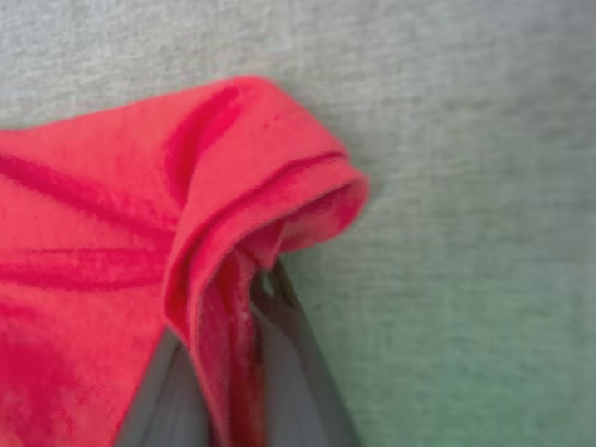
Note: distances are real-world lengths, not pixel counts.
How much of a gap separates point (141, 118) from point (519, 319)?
9.5 centimetres

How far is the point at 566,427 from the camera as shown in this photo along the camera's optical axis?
94 millimetres

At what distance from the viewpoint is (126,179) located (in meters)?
0.096

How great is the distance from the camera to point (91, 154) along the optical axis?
97 millimetres

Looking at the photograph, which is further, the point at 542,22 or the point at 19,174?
the point at 19,174

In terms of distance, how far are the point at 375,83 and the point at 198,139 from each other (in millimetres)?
41

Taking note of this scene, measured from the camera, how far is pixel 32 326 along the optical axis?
0.349 ft

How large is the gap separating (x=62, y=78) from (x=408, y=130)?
90mm

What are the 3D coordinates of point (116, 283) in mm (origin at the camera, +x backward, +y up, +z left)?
(-102, -16, 48)

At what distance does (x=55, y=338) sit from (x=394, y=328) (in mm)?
89

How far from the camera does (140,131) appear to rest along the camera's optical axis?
9.2 centimetres

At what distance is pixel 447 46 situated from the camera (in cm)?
8.7

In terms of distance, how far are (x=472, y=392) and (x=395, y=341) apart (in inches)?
0.77

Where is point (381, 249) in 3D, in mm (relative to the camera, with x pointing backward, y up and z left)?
(-94, -6, -18)

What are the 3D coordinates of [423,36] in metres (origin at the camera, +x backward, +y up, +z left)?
(-0.088, 0.039, -0.025)

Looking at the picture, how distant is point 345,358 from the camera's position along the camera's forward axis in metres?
0.100

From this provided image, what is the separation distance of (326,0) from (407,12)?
1.7 centimetres

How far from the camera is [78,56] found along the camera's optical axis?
101mm

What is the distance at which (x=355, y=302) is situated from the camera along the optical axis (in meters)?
0.097
